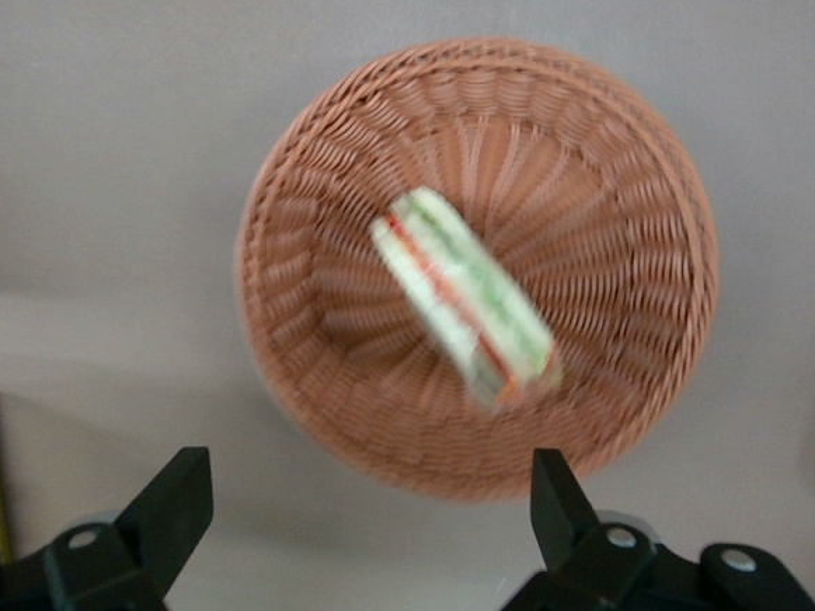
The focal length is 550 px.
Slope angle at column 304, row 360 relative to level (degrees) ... 64 deg
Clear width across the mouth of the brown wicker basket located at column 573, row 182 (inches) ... 10.8 inches
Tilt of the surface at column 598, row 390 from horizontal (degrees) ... 54 deg
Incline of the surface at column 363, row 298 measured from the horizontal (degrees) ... 9 deg
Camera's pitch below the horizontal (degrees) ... 71 deg
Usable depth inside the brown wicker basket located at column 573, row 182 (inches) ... 1.9 inches
